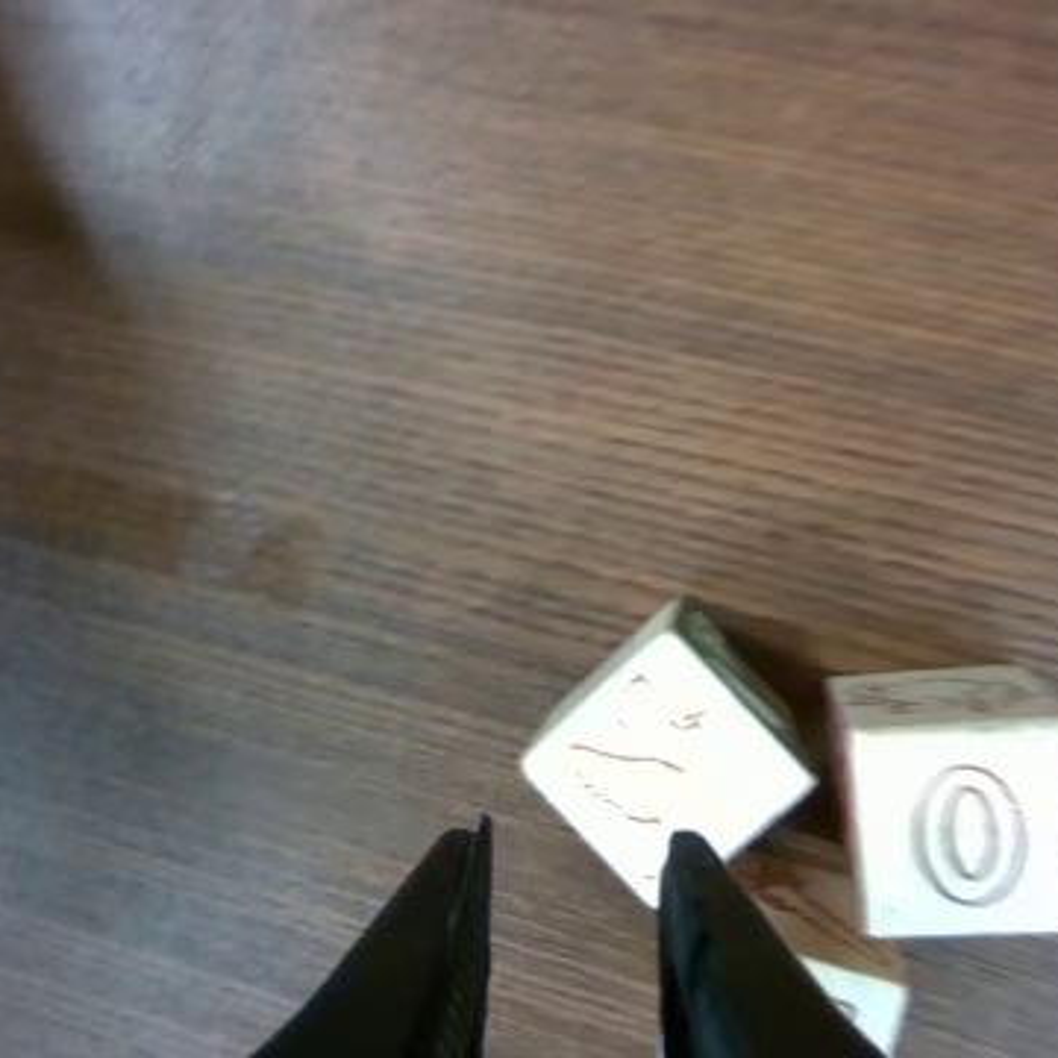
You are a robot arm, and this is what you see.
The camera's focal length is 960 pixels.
Q: For a close-range photo scan at the same distance, which of the circle or the white bird cube at (968, 747) would take more shots to cover completely?
A: the white bird cube
Q: If both were moved onto an empty tray, which would take up more of its surface, the circle or the white bird cube at (968, 747)?
A: the white bird cube
